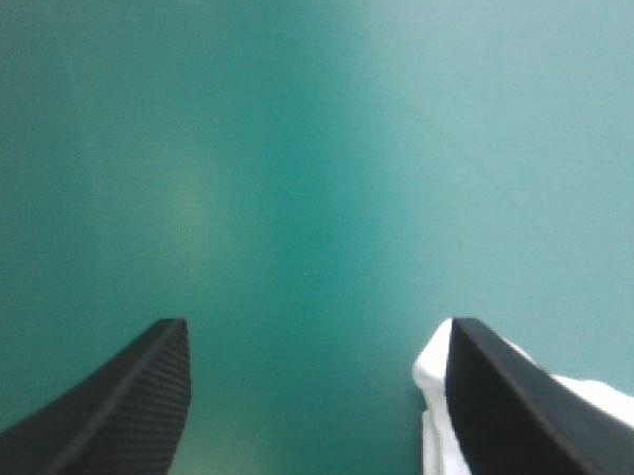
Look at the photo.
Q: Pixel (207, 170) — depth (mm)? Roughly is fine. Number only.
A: 299
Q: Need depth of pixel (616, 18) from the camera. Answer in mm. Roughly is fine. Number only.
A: 281
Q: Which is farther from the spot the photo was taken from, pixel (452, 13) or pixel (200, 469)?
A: pixel (452, 13)
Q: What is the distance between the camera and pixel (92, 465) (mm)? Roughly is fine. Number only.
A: 73
